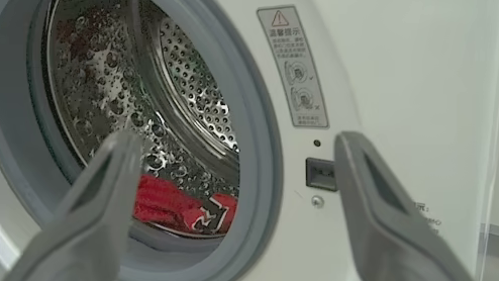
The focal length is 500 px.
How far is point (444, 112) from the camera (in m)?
0.243
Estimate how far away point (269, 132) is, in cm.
32.0
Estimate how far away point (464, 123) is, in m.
0.240
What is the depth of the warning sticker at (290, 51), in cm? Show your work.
Physical size ~ 7.6 cm
Edges: (276, 7), (315, 127)
Size in pixels = sqrt((315 - 276)**2 + (127 - 7)**2) = 126 px
Depth = focal length * physical size / size in pixels = 500 * 7.6 / 126 = 30.2 cm
